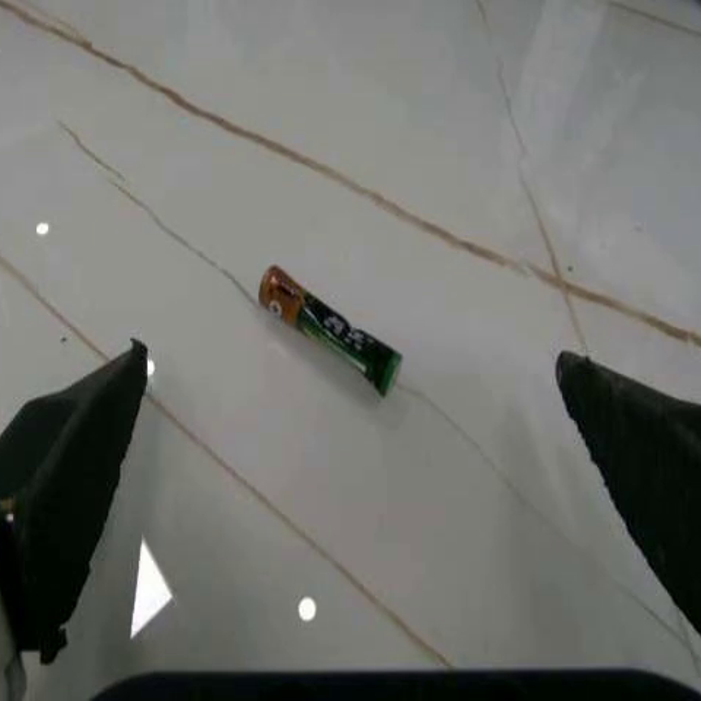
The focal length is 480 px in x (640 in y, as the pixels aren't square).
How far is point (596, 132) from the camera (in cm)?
22.1
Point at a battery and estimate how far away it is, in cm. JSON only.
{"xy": [330, 330], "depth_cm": 13.0}
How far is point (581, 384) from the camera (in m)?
0.11
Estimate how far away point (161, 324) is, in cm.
13.8
